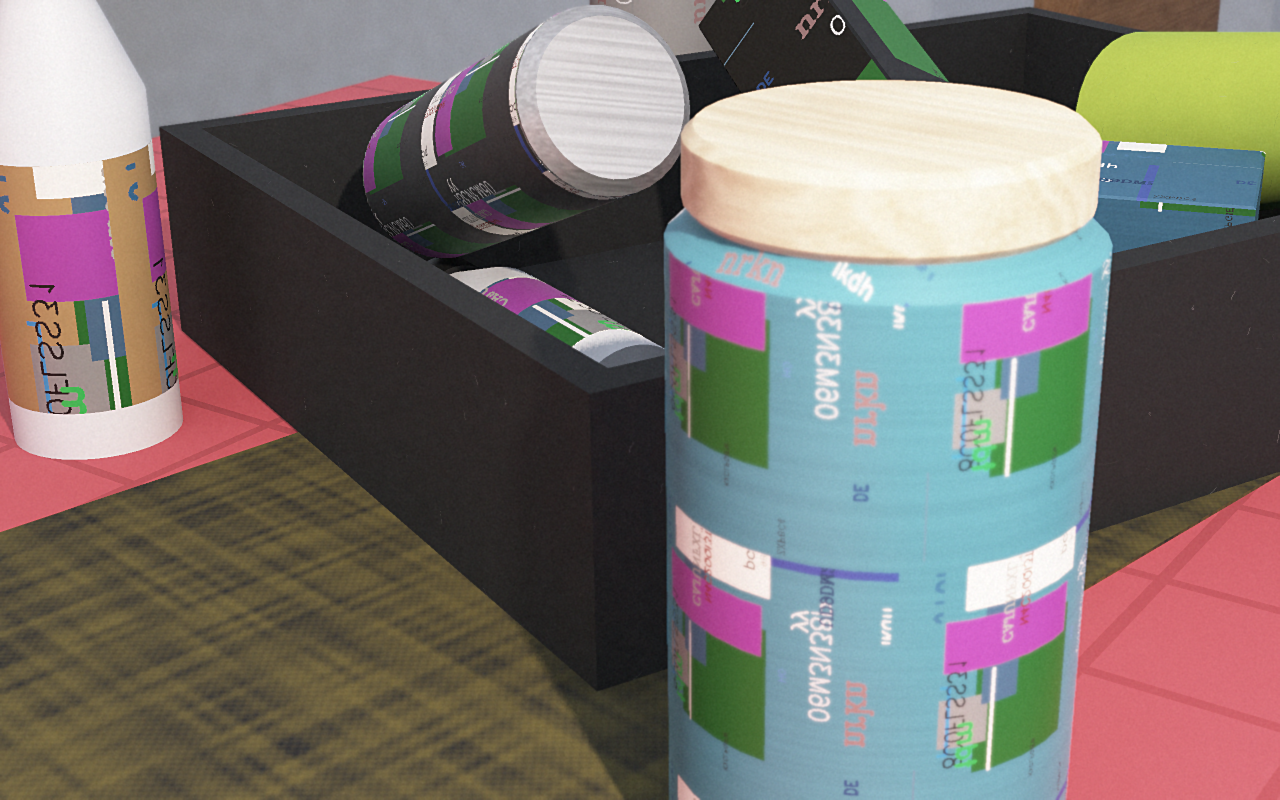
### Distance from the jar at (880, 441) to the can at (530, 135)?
about 22.3 cm

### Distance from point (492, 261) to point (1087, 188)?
about 43.6 cm

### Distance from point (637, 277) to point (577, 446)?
about 30.2 cm

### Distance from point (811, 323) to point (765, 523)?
about 3.8 cm

